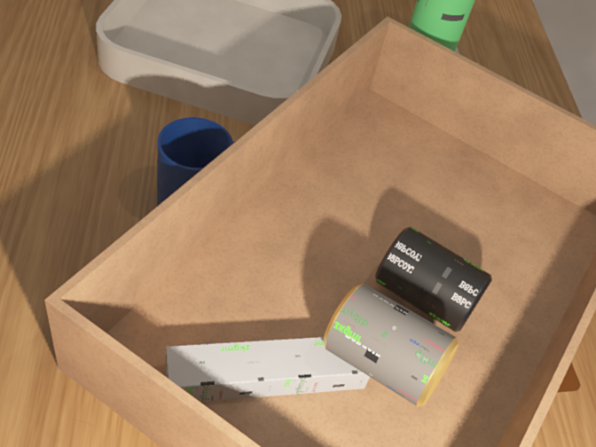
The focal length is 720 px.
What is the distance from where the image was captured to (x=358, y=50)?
36.21 inches

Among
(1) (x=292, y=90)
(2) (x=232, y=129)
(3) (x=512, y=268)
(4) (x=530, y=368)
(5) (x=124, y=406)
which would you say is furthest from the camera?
(1) (x=292, y=90)

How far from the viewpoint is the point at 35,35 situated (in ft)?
3.324

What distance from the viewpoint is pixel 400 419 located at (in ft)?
2.360

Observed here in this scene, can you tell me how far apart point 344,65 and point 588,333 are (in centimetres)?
43.8

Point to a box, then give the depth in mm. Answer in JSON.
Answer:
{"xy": [259, 369], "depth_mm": 692}

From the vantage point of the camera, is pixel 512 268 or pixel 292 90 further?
pixel 292 90

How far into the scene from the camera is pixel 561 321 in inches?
32.21

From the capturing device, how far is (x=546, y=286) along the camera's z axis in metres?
0.861

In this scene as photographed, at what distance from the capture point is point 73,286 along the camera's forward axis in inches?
24.55

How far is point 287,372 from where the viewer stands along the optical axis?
0.694 metres

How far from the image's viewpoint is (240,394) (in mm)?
700

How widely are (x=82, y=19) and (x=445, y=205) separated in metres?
0.590

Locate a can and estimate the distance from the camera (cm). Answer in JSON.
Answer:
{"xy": [432, 278], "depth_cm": 75.8}

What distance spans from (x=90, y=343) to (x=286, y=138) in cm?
36.7

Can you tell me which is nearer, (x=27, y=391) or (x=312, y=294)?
(x=27, y=391)

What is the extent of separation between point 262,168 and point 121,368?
12.98 inches

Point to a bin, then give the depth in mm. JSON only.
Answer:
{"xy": [220, 49], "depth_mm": 1055}

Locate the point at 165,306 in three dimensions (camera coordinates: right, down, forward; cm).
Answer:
(-14.0, 8.8, 76.2)

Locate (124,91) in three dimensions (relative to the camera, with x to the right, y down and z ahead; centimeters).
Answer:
(-23.2, -17.7, 96.9)
